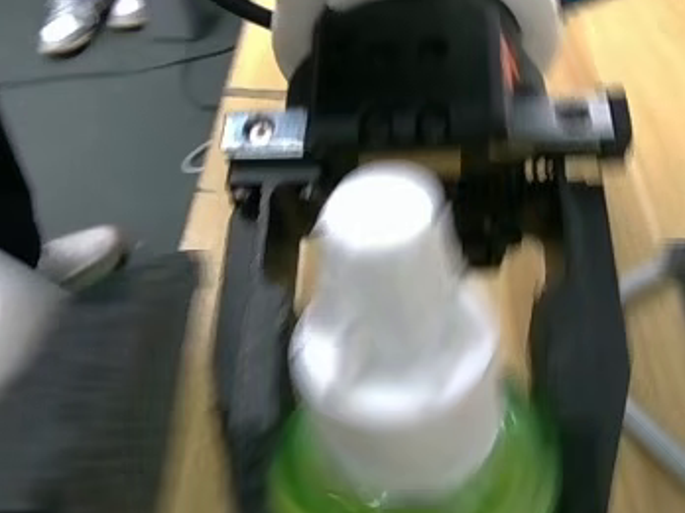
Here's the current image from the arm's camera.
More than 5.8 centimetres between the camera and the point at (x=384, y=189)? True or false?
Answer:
true
